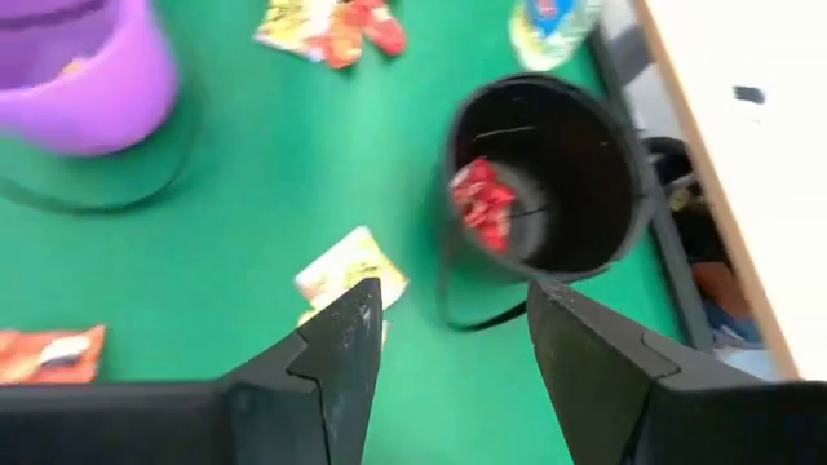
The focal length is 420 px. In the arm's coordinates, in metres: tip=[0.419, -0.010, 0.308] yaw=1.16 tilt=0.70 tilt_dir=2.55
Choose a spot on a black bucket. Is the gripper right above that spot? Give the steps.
Black bucket: at (549, 140)
Where the gripper would land: (376, 352)
Error right in the image: about 0.164 m
Error up in the image: about 0.201 m
Image right, in the arm's axes = (cos(yaw), sin(yaw)) = (cos(1.16), sin(1.16)) = (0.399, 0.917)
Image up, in the arm's axes = (-sin(yaw), cos(yaw)) = (-0.917, 0.399)
Move = error right * image right + error up * image up = 0.164 * (0.399, 0.917) + 0.201 * (-0.917, 0.399) = (-0.119, 0.231) m
Goal = tip + move = (0.419, -0.010) + (-0.119, 0.231) = (0.300, 0.221) m
Length of the move = sqrt((-0.119)^2 + 0.231^2) = 0.260 m
Lined up (within 0.02 m)? 0.260 >= 0.02, so no
